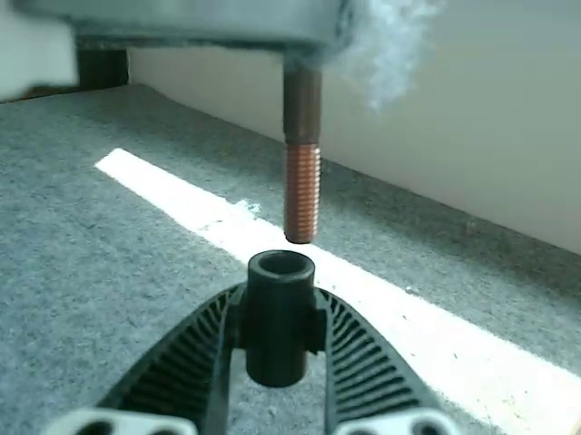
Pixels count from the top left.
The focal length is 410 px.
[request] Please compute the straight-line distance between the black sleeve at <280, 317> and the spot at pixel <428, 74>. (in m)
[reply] About 0.394 m, straight-line.
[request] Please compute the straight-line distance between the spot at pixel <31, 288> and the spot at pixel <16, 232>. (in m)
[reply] About 0.077 m, straight-line.
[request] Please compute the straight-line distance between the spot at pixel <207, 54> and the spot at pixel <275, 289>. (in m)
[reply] About 0.571 m, straight-line.
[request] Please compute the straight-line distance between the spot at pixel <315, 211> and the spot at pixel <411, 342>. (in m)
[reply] About 0.208 m, straight-line.
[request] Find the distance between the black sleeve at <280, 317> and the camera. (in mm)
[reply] Its depth is about 110 mm.
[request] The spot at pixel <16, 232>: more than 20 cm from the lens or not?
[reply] yep
